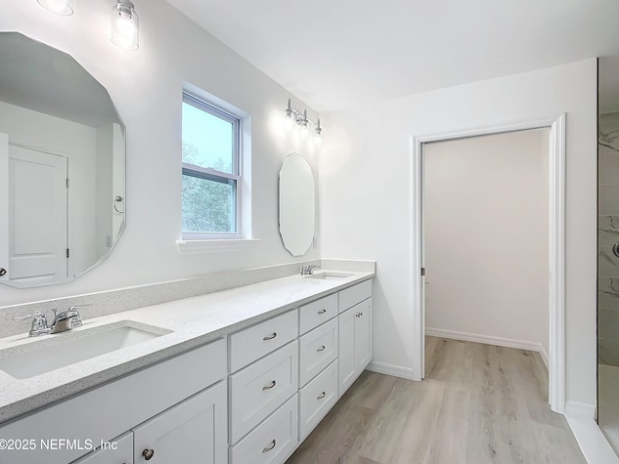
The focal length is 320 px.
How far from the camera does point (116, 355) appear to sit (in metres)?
0.94

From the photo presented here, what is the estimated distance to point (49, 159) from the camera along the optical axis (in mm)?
1220

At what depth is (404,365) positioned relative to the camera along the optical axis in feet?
8.92

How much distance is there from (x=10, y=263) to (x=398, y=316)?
2.52 metres

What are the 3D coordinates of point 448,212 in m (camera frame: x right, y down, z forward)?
(1.64, -0.23, 3.75)

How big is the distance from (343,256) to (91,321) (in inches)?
83.3

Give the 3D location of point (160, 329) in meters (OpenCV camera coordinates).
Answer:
(-0.55, 0.36, 1.19)

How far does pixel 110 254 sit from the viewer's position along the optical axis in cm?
140

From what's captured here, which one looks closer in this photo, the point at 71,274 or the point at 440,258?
the point at 71,274

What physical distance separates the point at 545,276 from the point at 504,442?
1946mm

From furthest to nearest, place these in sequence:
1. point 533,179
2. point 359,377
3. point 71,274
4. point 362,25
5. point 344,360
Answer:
1. point 533,179
2. point 359,377
3. point 344,360
4. point 362,25
5. point 71,274

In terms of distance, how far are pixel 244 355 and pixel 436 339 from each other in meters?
3.01

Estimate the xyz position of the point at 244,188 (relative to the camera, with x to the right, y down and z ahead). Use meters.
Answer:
(-0.46, -0.31, 2.26)

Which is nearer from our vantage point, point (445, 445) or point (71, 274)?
point (71, 274)

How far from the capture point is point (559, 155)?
217cm

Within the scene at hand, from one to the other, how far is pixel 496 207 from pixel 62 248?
375 centimetres

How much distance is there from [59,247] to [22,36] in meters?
0.78

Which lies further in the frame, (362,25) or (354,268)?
(354,268)

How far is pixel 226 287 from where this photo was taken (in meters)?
1.97

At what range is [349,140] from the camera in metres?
2.98

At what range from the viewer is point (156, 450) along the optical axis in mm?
977

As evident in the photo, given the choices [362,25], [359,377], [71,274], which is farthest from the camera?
[359,377]

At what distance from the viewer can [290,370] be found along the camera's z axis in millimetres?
1633
